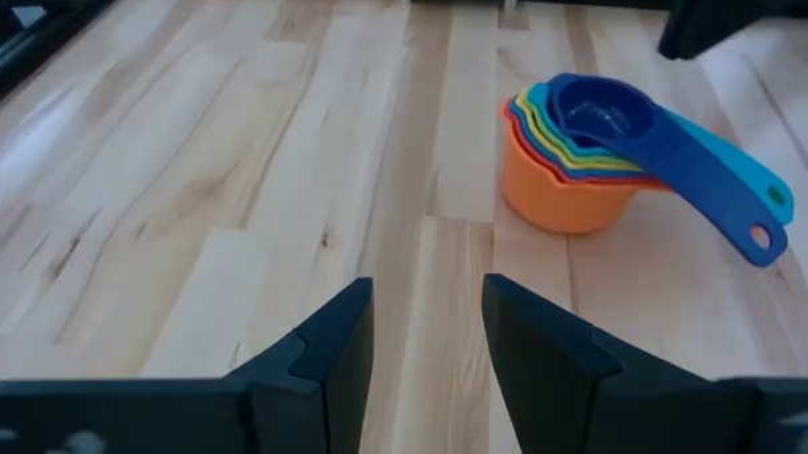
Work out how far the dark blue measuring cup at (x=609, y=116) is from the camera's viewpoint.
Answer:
24.9cm.
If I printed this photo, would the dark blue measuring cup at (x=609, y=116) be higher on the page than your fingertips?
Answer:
Yes.
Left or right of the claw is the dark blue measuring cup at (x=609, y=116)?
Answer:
Right.
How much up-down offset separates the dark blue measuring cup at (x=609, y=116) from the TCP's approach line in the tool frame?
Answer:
Up: 2.7cm.
